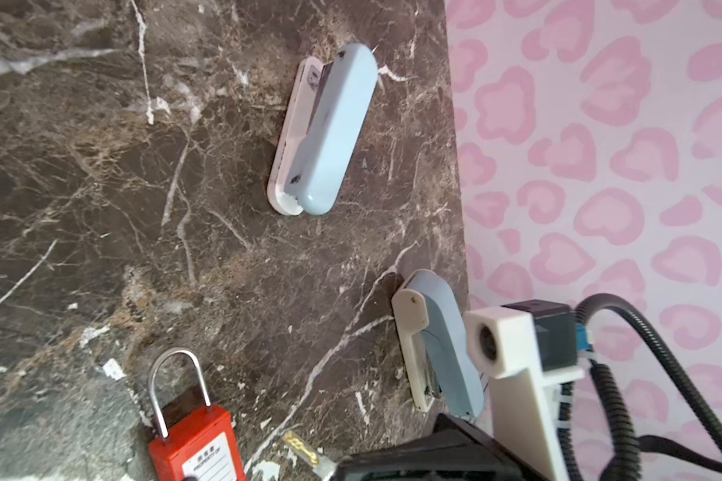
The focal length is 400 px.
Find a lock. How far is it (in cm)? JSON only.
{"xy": [195, 451], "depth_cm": 19.9}
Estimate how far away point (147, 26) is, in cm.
19.4
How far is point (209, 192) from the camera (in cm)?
22.4
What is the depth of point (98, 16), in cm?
17.6
